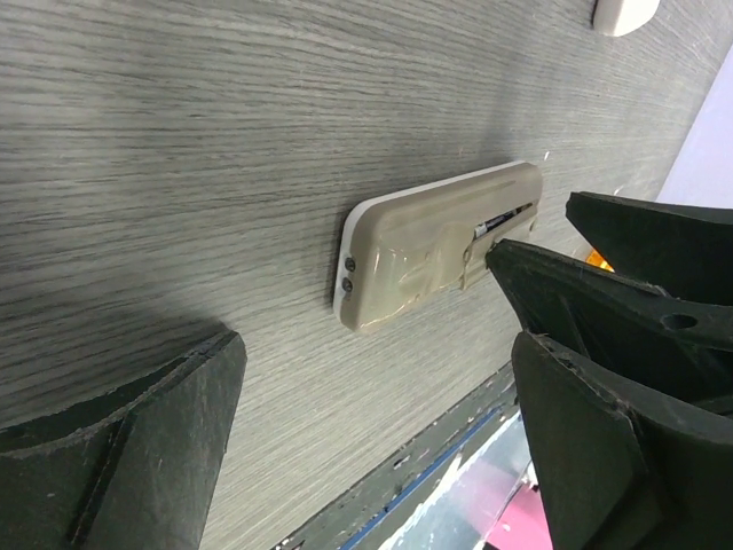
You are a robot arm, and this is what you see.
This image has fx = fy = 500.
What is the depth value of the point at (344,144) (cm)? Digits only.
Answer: 15.1
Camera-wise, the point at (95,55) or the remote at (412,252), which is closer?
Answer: point at (95,55)
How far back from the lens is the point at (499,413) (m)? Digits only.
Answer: 0.486
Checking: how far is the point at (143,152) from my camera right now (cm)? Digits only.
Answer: 10.6
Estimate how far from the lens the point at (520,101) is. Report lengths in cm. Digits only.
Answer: 22.6
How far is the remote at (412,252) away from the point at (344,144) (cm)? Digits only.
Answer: 4.5
